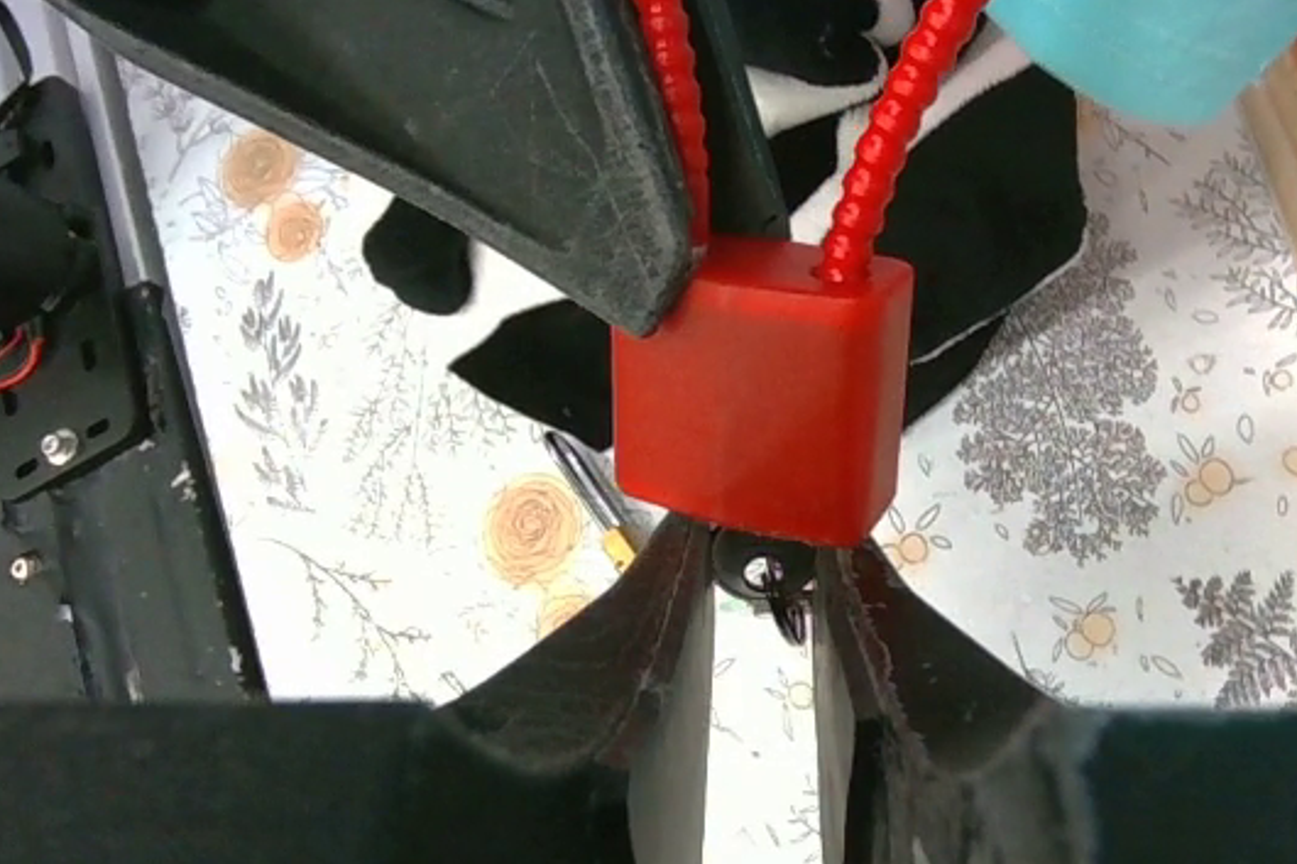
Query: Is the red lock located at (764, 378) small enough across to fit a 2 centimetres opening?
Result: No.
